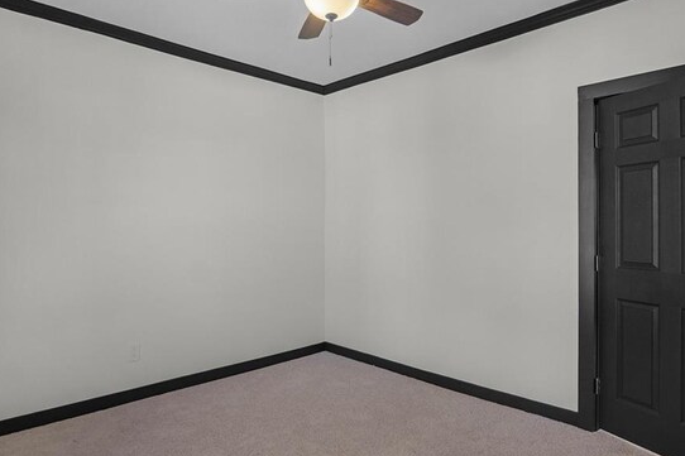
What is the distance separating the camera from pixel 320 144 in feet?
15.5

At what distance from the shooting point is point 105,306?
3310mm

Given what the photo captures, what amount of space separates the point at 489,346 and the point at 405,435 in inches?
37.7

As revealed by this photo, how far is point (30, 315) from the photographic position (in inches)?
118

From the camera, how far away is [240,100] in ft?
13.4

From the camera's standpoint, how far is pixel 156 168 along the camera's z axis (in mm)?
3568

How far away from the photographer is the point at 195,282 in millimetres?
3805

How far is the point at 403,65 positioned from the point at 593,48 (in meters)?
1.49

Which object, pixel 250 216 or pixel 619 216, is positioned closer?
pixel 619 216

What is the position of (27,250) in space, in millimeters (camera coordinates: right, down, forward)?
(-1917, 138, 2976)

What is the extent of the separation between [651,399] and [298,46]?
324 centimetres

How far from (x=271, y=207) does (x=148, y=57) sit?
153 cm

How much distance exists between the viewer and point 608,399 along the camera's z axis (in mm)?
2890

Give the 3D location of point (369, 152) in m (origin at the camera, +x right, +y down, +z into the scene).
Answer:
(0.24, -0.67, 4.33)

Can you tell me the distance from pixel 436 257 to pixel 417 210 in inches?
16.3

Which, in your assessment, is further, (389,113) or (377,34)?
(389,113)

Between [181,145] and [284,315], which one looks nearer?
[181,145]

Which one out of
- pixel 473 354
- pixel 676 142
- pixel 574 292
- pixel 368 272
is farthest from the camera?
pixel 368 272

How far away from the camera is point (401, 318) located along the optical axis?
4079mm

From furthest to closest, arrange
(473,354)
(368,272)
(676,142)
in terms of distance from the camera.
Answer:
1. (368,272)
2. (473,354)
3. (676,142)

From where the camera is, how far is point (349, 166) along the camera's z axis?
4526mm

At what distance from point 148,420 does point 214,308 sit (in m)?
1.00

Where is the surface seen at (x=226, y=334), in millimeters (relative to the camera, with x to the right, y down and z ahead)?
(-945, 867, 3998)
